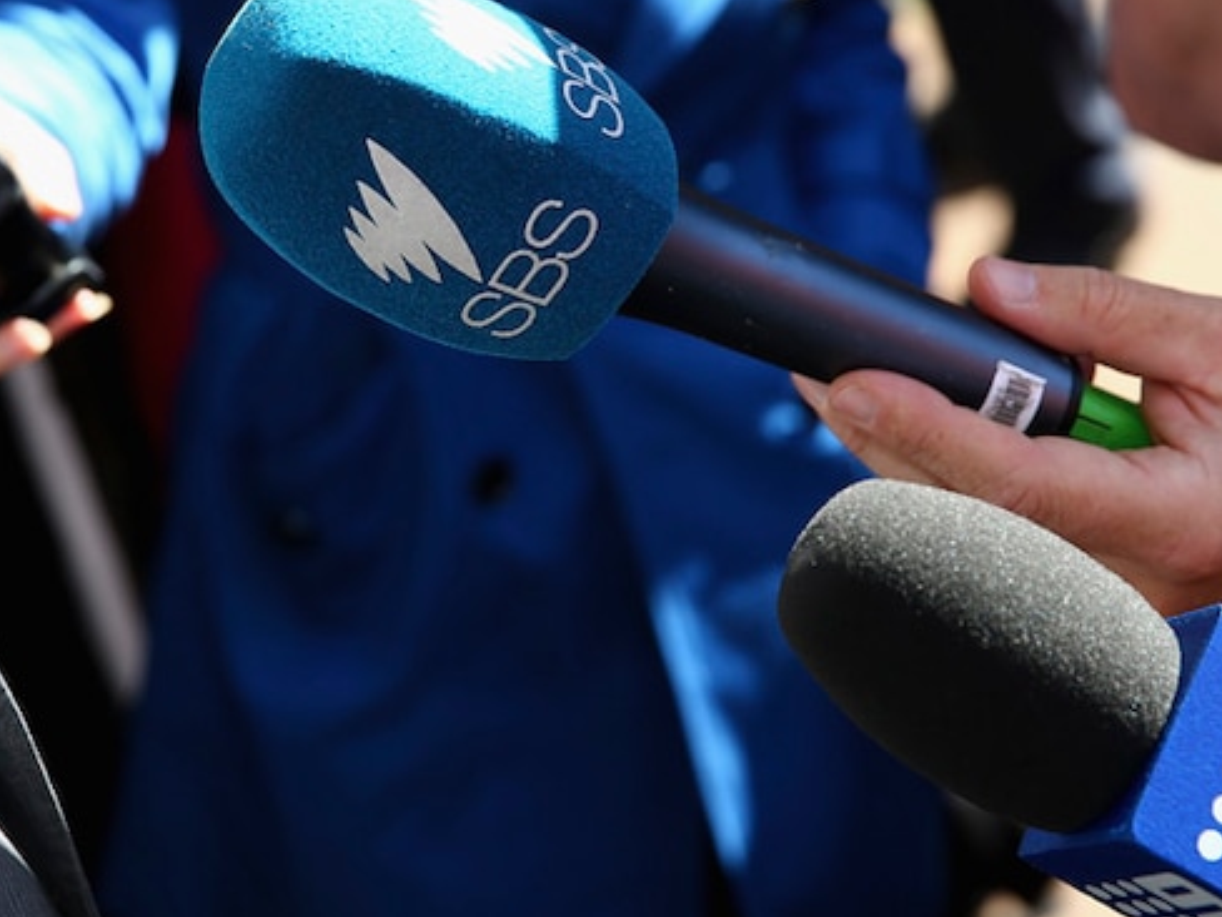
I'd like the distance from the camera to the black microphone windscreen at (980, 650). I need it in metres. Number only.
0.680
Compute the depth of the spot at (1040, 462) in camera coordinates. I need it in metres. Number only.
0.771
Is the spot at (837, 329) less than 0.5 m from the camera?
no
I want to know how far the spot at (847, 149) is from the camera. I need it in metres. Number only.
1.084
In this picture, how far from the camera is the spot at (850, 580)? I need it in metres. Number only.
0.693
